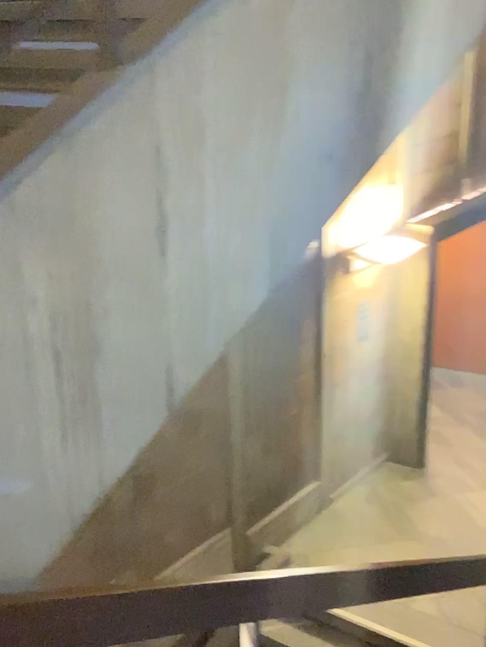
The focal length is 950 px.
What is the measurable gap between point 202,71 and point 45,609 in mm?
1192

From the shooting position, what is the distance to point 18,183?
1758mm

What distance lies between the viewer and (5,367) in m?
1.82

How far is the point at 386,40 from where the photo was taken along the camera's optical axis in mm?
2842

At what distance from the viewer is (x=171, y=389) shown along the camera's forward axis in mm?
2306

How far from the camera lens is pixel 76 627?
1825mm

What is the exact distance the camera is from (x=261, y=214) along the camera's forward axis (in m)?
2.45

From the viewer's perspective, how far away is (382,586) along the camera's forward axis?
9.53 feet

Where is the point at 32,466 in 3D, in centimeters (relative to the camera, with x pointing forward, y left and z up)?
(193, 43, -29)

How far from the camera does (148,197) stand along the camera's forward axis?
2085 mm

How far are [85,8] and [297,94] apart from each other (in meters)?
1.38

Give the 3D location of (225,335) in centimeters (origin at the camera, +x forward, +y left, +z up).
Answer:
(245, 5, -3)

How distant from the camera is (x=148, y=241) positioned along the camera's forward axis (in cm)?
212

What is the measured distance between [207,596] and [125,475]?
1.17ft

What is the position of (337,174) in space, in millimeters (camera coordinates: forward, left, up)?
(2775, -270, 427)
